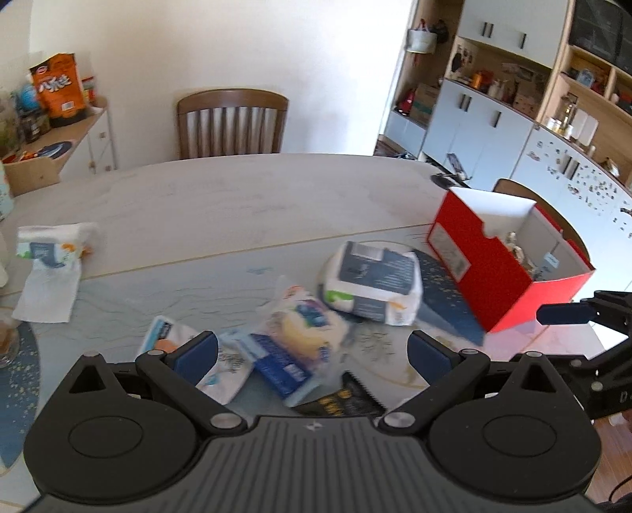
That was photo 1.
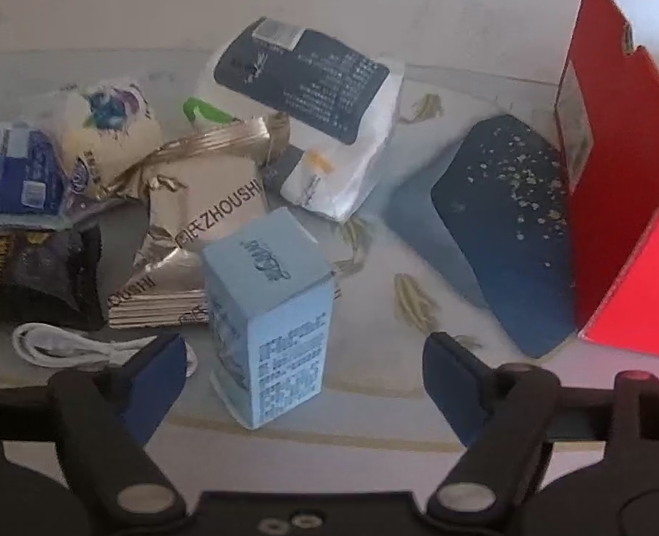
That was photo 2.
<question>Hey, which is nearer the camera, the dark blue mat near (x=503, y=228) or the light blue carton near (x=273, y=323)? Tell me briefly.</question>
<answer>The light blue carton is in front.</answer>
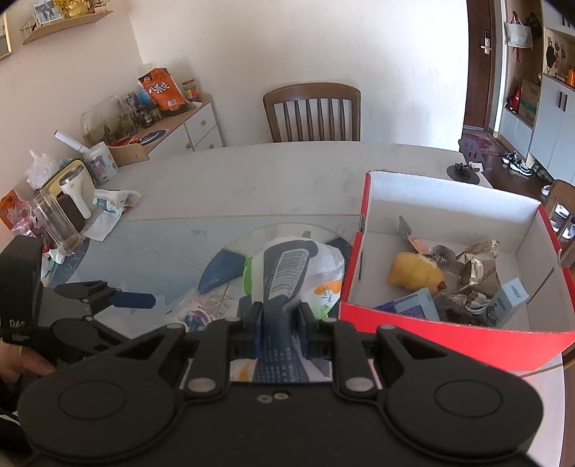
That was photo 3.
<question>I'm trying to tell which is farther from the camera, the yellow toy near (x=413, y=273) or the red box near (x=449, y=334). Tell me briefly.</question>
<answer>The yellow toy, by depth.</answer>
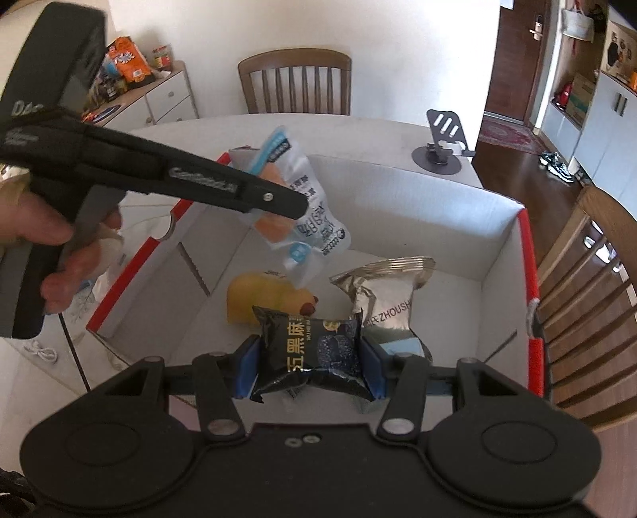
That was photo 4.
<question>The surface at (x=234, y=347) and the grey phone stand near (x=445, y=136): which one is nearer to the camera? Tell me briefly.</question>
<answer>The surface at (x=234, y=347), by the look of it.</answer>
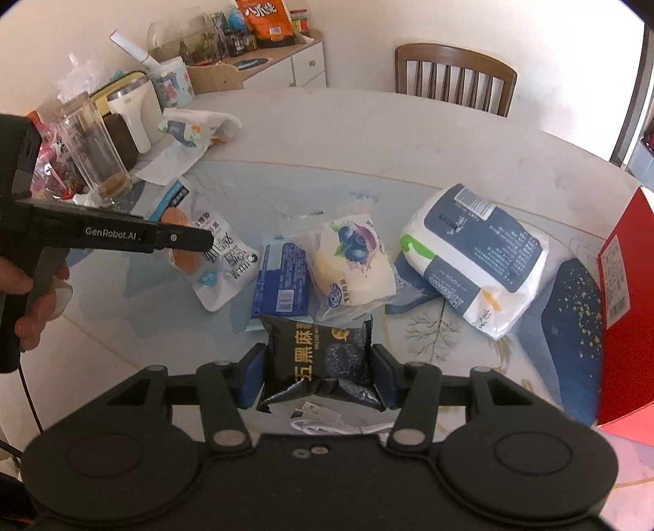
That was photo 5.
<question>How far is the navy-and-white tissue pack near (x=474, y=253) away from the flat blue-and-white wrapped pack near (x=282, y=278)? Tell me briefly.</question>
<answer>~15.0cm</answer>
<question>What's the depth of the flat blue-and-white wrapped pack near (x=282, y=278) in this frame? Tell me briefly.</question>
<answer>Roughly 23.5cm from the viewpoint.</answer>
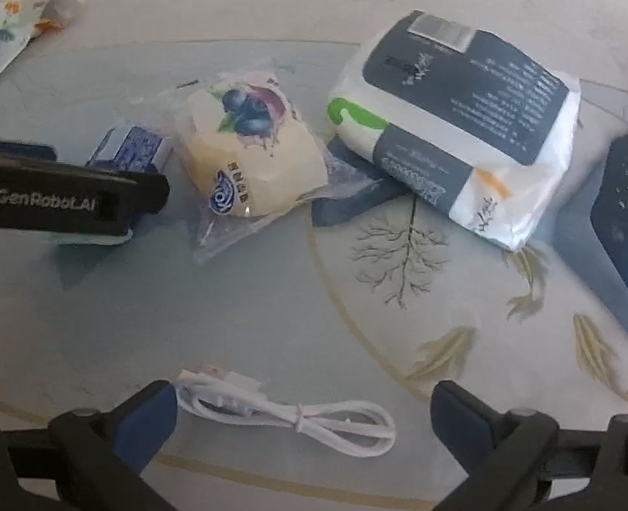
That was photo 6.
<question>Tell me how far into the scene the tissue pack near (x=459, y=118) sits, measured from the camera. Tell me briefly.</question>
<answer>The tissue pack near (x=459, y=118) sits about 20.8cm away.</answer>
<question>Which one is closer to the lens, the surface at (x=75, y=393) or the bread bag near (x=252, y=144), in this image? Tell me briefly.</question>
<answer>The closer one is the surface at (x=75, y=393).</answer>
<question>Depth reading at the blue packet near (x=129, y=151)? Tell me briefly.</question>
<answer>Roughly 23.2cm.</answer>
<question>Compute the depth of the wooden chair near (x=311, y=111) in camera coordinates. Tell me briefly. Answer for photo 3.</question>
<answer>About 118.3cm from the camera.</answer>
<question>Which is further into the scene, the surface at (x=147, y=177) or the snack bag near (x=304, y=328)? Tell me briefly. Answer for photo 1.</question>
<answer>I'd go with the surface at (x=147, y=177).</answer>
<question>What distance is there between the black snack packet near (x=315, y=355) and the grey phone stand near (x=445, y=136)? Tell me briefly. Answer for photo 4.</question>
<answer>Around 38.3cm.</answer>
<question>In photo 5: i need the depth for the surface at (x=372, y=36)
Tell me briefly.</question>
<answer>Somewhere near 87.2cm.</answer>
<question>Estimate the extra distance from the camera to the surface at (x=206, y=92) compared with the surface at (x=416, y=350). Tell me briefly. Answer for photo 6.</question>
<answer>Looks like 3.1cm.</answer>
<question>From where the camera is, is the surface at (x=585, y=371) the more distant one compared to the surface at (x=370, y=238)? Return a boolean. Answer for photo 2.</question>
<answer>False</answer>
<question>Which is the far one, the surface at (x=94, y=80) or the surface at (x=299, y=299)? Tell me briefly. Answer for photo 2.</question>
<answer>The surface at (x=94, y=80) is farther.</answer>
